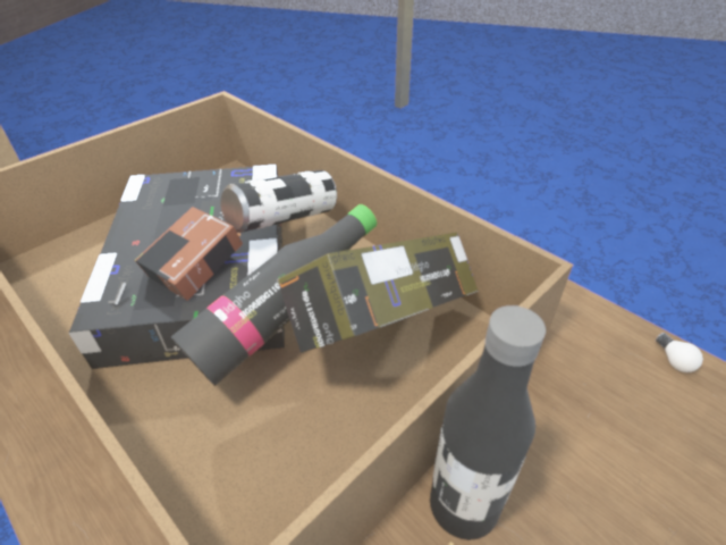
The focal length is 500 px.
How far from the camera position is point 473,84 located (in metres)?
2.745

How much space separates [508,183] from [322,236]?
1.654 metres

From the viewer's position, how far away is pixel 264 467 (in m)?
0.452

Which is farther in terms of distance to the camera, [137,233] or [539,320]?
[137,233]

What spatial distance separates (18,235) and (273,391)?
0.438 meters

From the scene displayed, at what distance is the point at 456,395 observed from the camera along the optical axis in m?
0.331

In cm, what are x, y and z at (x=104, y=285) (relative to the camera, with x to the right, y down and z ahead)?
(-28.3, 1.4, 54.2)

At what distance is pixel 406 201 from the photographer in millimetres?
594

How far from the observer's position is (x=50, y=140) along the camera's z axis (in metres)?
2.314

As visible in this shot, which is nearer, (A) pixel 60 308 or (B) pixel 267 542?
(B) pixel 267 542

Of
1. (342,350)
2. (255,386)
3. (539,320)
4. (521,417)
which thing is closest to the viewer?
(539,320)

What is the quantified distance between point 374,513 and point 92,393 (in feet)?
1.049

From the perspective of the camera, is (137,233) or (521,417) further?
(137,233)

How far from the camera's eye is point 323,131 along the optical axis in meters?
2.352

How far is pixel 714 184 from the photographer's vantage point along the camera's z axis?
1976mm

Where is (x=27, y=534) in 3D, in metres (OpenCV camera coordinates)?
(-0.281, 0.219, 0.414)

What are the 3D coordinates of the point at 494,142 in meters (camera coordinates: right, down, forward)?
(0.596, -0.591, 2.252)

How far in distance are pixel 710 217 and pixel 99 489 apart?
6.820 ft

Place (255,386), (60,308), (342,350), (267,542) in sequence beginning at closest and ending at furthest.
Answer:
(267,542) → (255,386) → (342,350) → (60,308)

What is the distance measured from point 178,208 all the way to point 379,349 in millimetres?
326

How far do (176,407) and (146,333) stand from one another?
0.081 meters

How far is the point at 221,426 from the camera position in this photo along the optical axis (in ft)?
1.585

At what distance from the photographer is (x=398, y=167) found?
2.099 m
